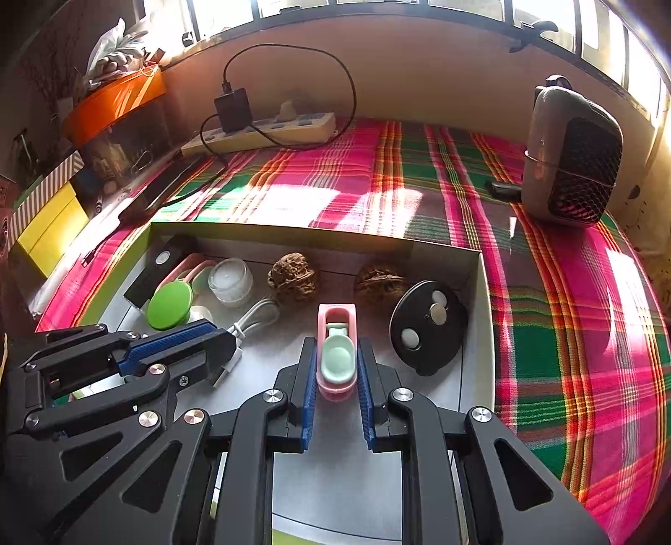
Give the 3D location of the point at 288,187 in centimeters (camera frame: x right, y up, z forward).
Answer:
(-4.4, 9.1, 23.6)

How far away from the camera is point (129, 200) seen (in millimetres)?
300

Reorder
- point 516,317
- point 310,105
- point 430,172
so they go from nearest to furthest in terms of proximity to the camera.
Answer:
point 516,317 < point 430,172 < point 310,105

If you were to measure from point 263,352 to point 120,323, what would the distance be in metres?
0.132

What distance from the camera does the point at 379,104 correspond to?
1.150ft

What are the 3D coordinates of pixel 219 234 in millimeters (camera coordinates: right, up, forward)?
(-77, 32, 162)

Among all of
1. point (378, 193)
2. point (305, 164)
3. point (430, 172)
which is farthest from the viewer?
point (305, 164)

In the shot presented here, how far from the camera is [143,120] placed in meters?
0.340

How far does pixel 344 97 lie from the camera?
35.1cm

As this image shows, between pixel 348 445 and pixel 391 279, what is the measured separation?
8.2 cm

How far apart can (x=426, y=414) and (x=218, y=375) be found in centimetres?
10.7

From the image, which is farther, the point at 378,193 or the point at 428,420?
the point at 378,193

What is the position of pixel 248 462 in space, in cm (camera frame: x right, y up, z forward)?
(-2.1, -4.5, 5.0)

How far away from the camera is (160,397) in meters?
0.071

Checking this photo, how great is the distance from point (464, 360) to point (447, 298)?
34mm

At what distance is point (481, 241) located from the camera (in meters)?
0.173

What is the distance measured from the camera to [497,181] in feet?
0.700

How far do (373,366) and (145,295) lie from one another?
0.496ft

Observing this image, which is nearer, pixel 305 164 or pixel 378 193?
pixel 378 193

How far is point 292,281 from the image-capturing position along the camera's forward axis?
0.426 ft

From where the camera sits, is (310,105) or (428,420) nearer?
(428,420)

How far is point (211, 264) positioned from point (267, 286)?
0.045 meters

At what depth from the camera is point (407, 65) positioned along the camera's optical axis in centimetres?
28.2
